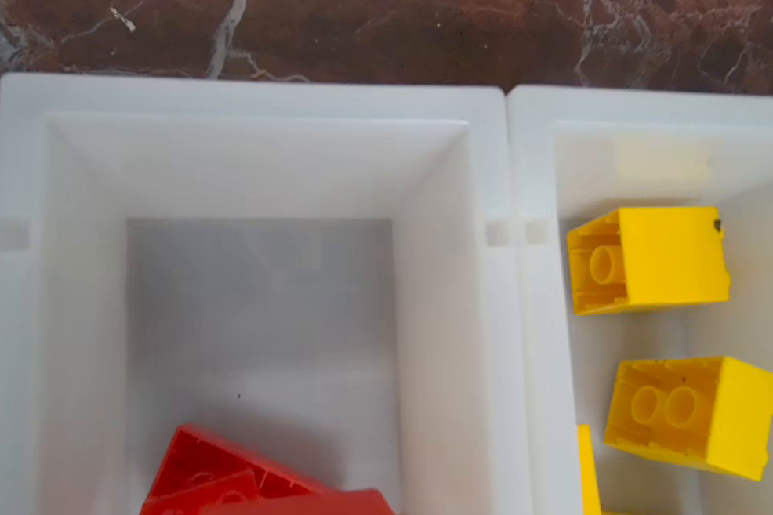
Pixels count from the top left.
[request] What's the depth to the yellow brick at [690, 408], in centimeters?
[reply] 17.1 cm
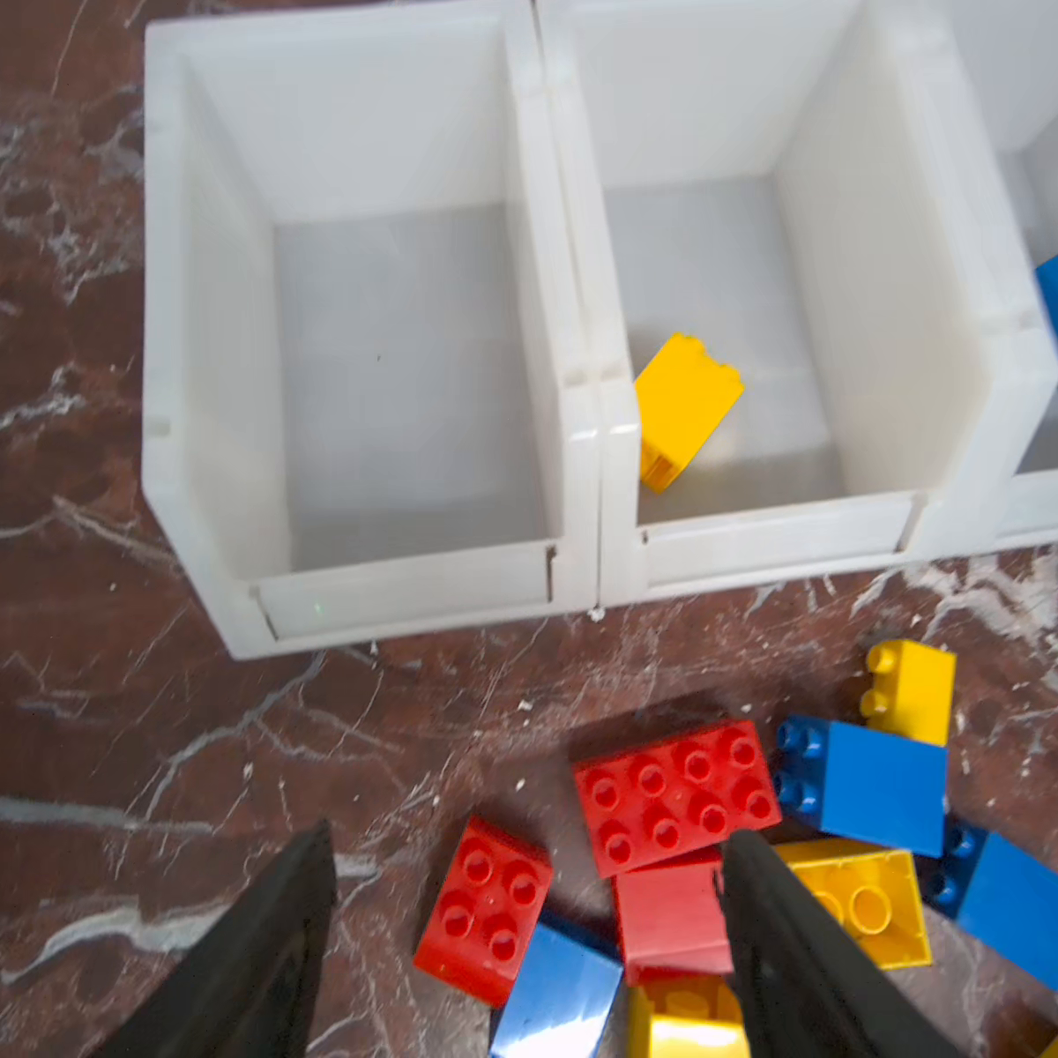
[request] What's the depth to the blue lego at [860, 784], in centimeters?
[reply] 19.2 cm
